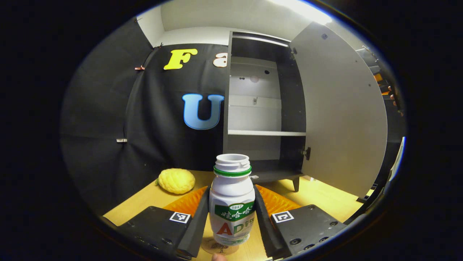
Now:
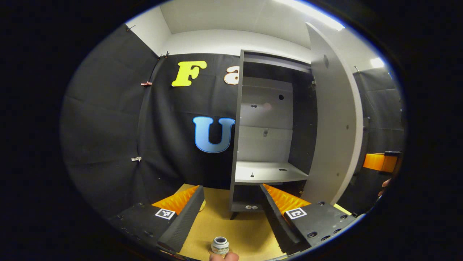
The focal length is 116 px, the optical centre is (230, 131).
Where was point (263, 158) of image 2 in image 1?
[253, 127]
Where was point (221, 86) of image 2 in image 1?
[210, 68]
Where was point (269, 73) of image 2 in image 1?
[254, 51]
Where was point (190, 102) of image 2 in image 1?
[180, 82]
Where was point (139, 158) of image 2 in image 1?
[125, 140]
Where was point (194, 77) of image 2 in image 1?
[185, 61]
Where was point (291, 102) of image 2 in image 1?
[277, 76]
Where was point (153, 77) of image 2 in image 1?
[147, 63]
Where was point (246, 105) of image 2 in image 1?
[235, 78]
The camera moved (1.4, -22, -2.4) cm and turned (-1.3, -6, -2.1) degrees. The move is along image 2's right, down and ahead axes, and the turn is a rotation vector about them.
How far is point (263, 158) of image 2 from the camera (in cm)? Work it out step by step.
Match in image 1: (253, 127)
Lens distortion: too large to triangulate
Depth by eye ≈ 68.7 cm
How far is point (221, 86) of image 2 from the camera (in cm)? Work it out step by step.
Match in image 1: (210, 68)
Lens distortion: too large to triangulate
Depth by eye ≈ 85.7 cm
